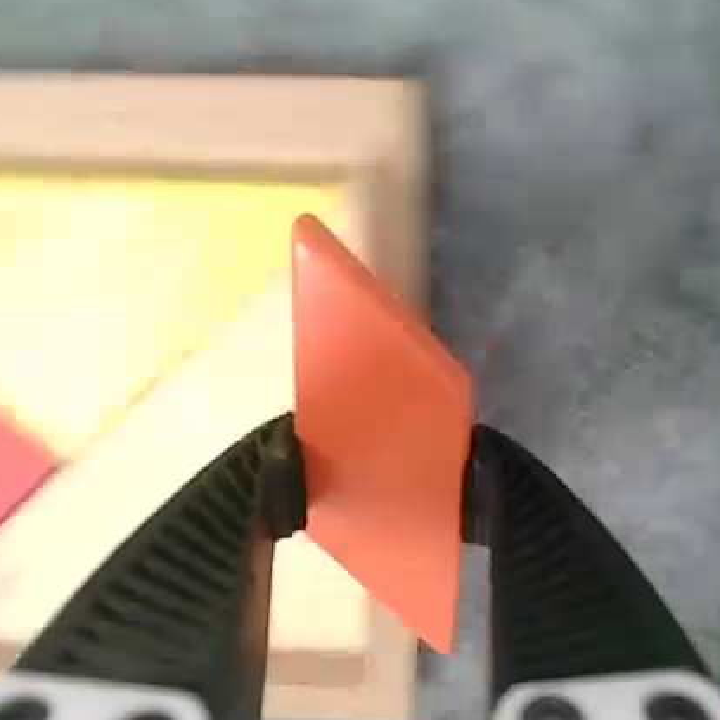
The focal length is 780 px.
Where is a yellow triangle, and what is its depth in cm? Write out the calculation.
Position in the image: (63, 288)
Edge pixels: (90, 441), (96, 179)
Size in pixels = √((96 - 90)² + (441 - 179)²) = 262 px
Physical size ≈ 4.8 cm
Depth = focal length × physical size / size in pixels = 780 × 4.8 / 262 = 14.3 cm
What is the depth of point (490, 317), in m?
0.141
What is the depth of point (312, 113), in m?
0.123
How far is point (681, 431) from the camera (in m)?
0.147
